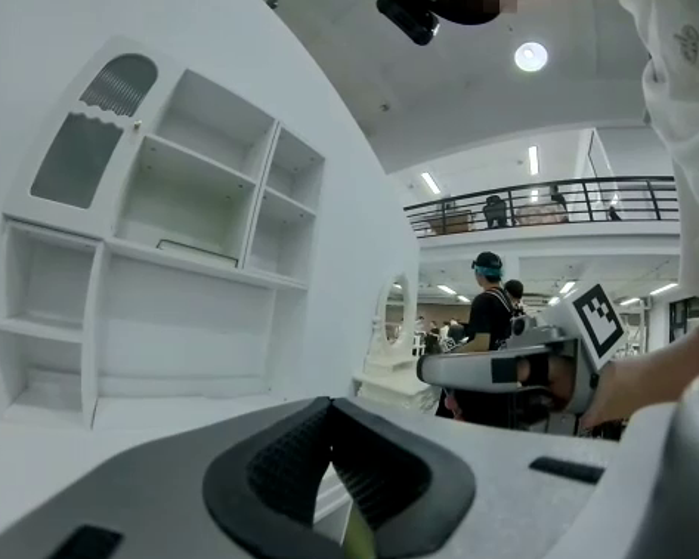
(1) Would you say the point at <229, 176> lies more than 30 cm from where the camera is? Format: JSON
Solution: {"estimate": true}
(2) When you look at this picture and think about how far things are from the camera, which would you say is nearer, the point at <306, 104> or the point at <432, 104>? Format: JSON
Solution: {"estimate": "point at <306, 104>"}
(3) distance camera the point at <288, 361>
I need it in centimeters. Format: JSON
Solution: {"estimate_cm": 87}
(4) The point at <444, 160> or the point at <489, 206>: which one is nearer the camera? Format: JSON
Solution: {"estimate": "point at <489, 206>"}
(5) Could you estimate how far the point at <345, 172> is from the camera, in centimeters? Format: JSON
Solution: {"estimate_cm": 143}
